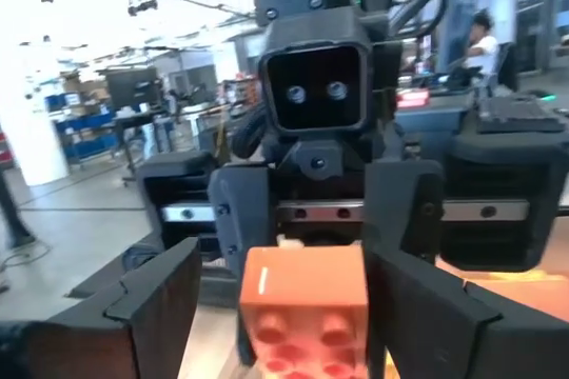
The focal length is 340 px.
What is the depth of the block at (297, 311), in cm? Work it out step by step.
Actual size ≈ 3.2 cm
Endpoints: (240, 311), (367, 311)
Size in the image = 367 - 240 = 127 px
Distance from the camera = focal length × actual size / size in the image = 340 × 3.2 / 127 = 8.6 cm
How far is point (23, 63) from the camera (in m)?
4.739
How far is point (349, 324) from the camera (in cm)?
8.4
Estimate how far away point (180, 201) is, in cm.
17.8
